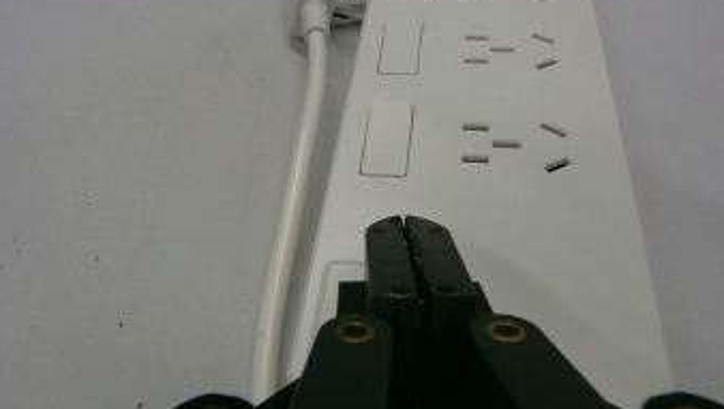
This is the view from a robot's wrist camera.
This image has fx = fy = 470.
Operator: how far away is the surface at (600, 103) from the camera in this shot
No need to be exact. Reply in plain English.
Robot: The depth of the surface at (600, 103) is 0.14 meters.
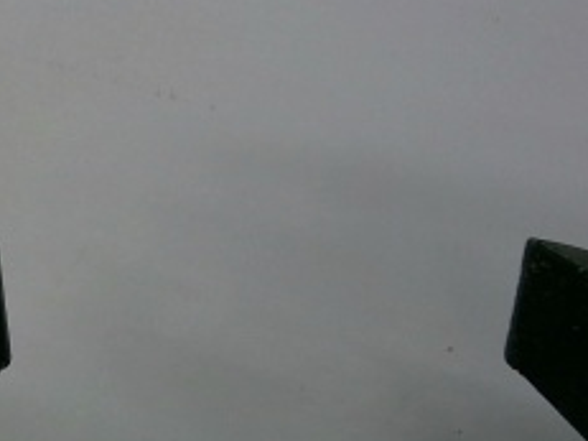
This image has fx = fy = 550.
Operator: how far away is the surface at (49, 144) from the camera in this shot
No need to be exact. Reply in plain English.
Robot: The depth of the surface at (49, 144) is 0.16 meters.
